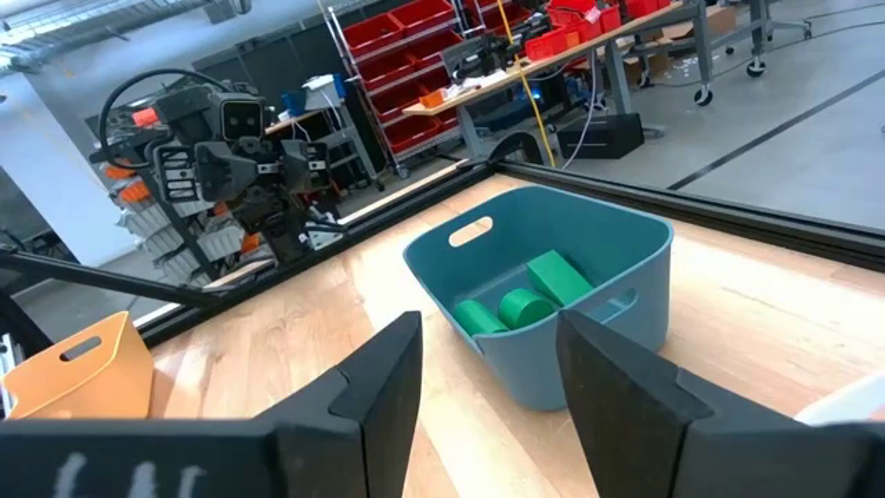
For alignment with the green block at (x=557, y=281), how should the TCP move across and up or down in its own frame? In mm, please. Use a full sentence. The sideways and vertical offset from the gripper's axis to the green block at (x=557, y=281) is 84 mm right and 100 mm down.
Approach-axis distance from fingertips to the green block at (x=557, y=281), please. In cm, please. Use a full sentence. The approach depth from the fingertips to the green block at (x=557, y=281) is about 24 cm.
